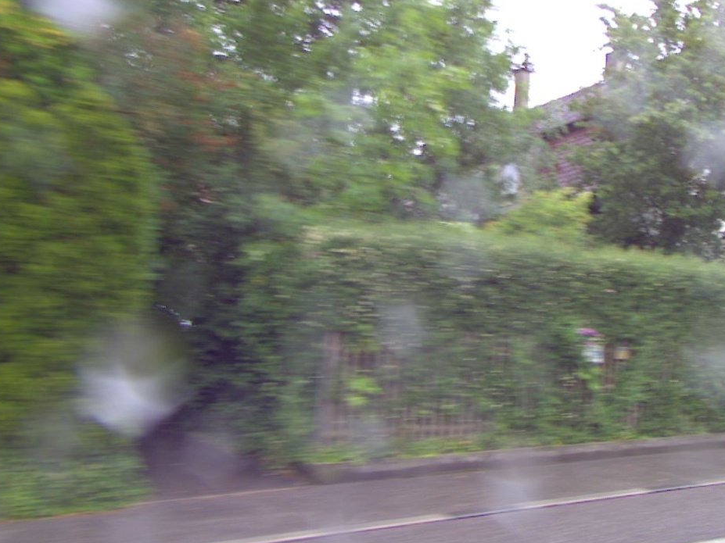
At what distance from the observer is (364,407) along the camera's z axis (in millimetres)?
7842

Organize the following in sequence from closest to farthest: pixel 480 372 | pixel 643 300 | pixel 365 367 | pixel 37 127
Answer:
pixel 37 127 < pixel 365 367 < pixel 480 372 < pixel 643 300

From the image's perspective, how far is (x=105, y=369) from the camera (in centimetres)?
628

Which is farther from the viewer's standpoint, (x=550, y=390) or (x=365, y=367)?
(x=550, y=390)

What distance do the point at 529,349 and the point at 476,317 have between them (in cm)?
92

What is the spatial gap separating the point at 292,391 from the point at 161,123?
3.06 m

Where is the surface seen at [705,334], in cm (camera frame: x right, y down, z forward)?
(451, 79, 997)

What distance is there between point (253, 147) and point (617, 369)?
5134 mm

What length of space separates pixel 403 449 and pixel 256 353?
6.49ft

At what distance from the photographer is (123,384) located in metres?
6.38

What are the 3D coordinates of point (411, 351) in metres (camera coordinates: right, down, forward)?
(0.50, 0.79, 7.75)

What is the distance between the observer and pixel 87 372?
6.17 metres

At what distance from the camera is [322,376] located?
23.9 ft

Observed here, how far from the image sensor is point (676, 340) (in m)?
9.78

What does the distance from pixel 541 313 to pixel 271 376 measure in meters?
3.09

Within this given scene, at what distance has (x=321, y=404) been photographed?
7.33 meters

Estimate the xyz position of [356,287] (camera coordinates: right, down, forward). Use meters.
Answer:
(-0.06, 0.16, 7.61)

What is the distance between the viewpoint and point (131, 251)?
6.77 meters

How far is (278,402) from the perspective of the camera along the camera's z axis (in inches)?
318

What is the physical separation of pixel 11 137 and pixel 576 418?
21.1 ft

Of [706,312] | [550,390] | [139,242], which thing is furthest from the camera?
[706,312]

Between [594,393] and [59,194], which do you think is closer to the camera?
[59,194]

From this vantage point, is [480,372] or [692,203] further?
[692,203]
